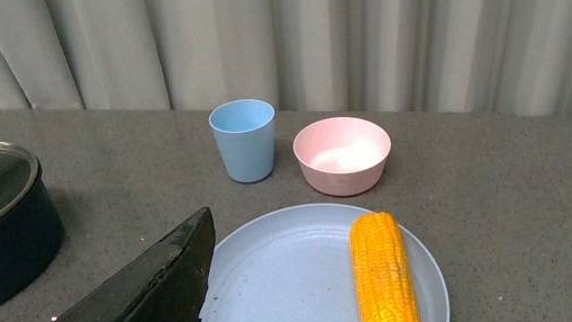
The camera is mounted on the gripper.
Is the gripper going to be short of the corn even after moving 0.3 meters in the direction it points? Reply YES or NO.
NO
